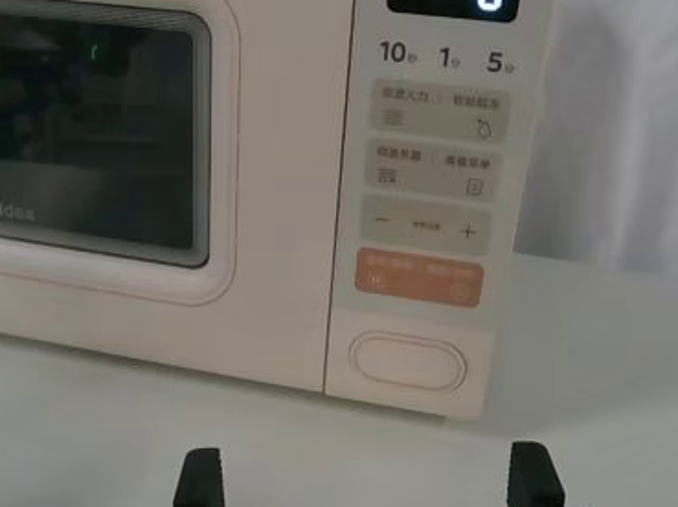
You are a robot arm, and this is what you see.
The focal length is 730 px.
Relative to the camera, the control panel at (443, 151) sits at a depth of 31.3 centimetres.
Judging from the image, the button at (408, 362) is about 5.7 centimetres long.
